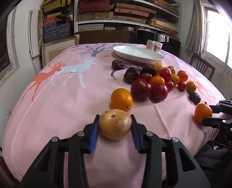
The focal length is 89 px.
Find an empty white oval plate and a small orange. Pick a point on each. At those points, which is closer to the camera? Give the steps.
Empty white oval plate: at (137, 53), depth: about 45.8 cm
Small orange: at (121, 99), depth: about 13.5 cm
Comparison: 13.5 < 45.8
Answer: small orange
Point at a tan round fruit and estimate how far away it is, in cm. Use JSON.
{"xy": [115, 124], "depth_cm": 9.4}
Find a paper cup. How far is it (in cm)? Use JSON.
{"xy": [158, 47], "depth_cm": 56.1}
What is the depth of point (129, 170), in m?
0.072
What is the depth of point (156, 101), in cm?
17.2
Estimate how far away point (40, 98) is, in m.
0.145
